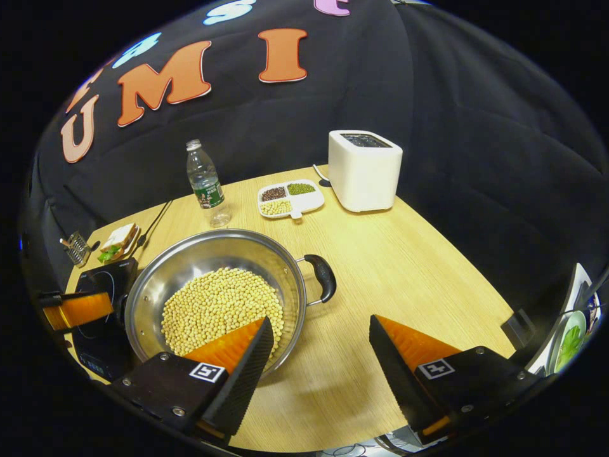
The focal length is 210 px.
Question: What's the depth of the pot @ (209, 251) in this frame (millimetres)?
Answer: I'd say 317 mm.

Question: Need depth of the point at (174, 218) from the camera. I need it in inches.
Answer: Somewhere near 19.8 in.

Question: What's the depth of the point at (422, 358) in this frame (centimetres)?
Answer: 7.0 cm from the camera.

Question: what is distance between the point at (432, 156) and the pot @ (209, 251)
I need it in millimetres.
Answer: The distance is about 809 mm.

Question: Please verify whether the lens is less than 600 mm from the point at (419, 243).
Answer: yes

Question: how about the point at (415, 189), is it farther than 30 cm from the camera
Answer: yes

